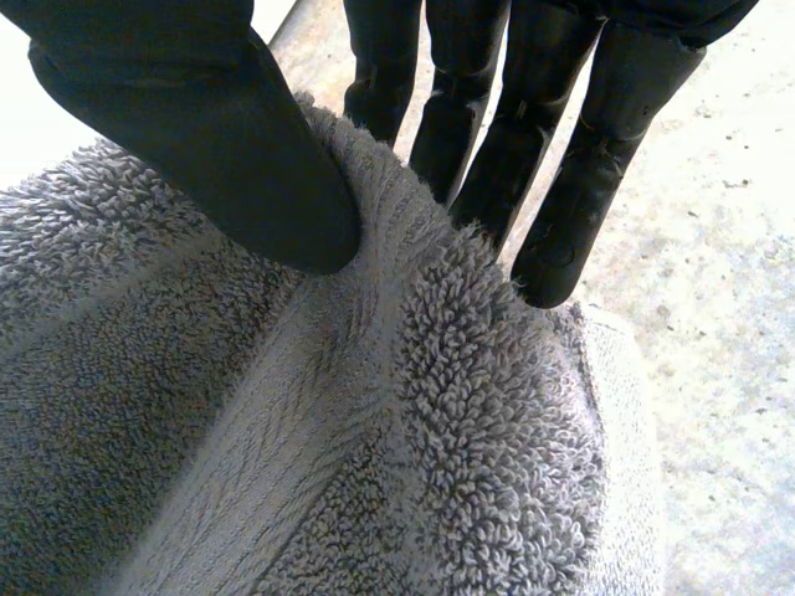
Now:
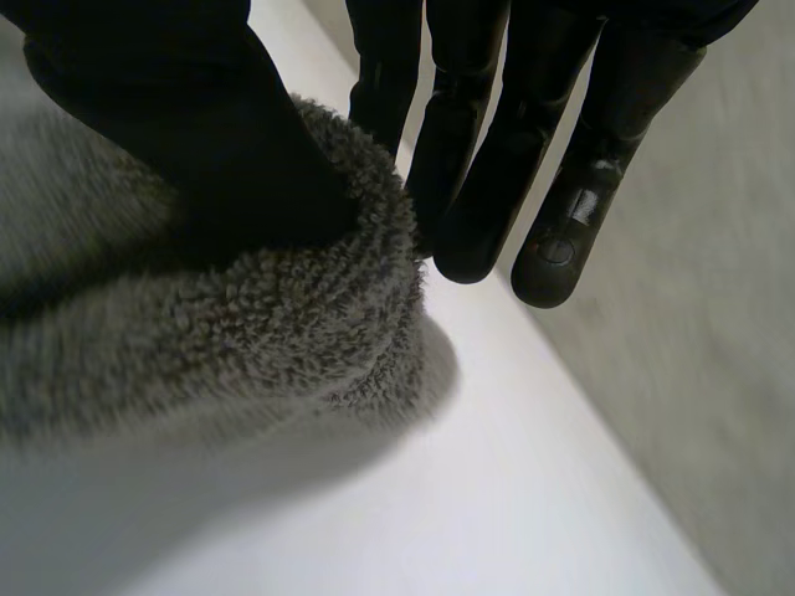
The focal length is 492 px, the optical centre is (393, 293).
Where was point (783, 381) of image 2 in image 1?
[694, 570]
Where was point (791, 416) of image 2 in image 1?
out of view
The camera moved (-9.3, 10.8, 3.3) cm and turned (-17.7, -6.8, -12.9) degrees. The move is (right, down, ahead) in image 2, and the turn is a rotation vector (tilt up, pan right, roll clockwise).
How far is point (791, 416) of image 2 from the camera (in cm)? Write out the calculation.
In image 1: out of view, so can't triangulate
Depth by eye: about 52.7 cm
